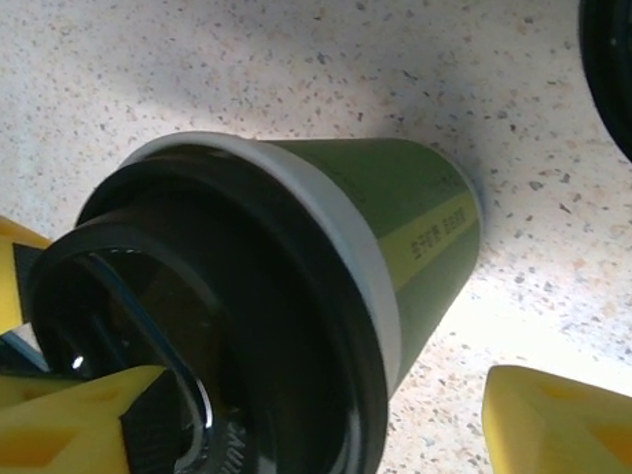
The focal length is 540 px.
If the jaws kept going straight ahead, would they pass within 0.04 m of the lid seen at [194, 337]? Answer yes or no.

yes

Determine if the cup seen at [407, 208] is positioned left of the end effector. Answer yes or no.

no

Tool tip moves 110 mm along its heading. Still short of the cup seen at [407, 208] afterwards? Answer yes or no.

no

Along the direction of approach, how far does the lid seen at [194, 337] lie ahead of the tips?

Approximately 10 mm.

